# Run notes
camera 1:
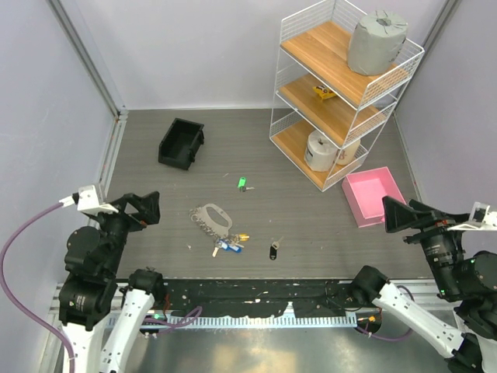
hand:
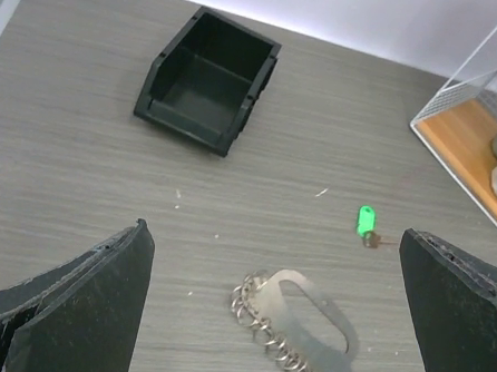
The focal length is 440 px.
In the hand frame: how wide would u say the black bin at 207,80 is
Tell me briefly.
The true width of the black bin at 207,80 is 124 mm.
